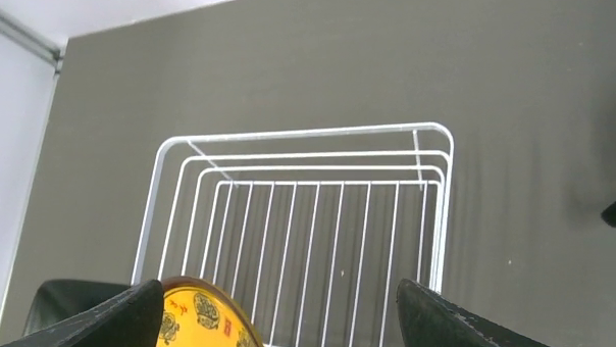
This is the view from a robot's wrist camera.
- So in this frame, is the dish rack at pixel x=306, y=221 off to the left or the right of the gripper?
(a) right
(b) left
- (a)
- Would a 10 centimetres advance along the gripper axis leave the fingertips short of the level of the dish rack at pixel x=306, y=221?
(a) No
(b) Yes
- (b)
